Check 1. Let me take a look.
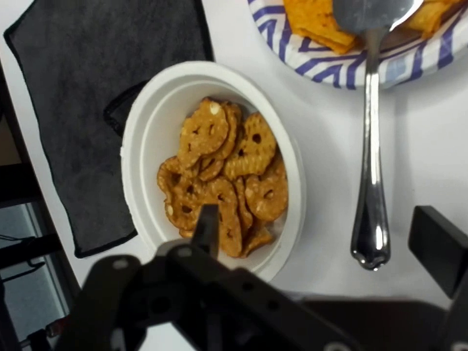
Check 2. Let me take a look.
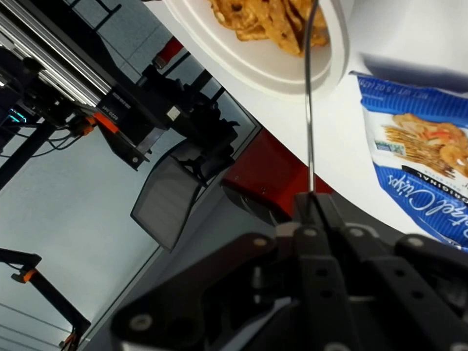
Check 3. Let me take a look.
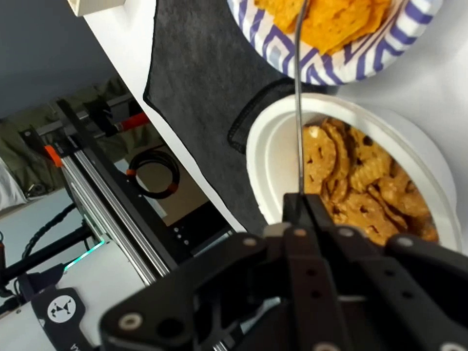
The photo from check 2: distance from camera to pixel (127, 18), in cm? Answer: about 218.3 cm
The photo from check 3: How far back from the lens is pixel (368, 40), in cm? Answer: about 18.9 cm
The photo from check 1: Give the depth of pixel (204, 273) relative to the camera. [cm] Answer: about 10.3 cm
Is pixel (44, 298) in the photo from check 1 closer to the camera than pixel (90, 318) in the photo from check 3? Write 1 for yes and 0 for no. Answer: 0
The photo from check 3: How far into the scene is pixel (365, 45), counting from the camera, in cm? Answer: about 18.8 cm
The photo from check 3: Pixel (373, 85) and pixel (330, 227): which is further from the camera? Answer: pixel (373, 85)
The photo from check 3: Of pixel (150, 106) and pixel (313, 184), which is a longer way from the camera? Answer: pixel (150, 106)
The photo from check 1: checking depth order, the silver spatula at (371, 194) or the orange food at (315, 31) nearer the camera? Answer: the silver spatula
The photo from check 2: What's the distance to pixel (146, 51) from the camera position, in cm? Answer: about 230.1 cm
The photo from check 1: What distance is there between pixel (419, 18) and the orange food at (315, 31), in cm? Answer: about 5.3 cm
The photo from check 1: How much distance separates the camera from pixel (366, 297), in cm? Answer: about 23.5 cm
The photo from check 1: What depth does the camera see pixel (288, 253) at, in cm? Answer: about 20.8 cm
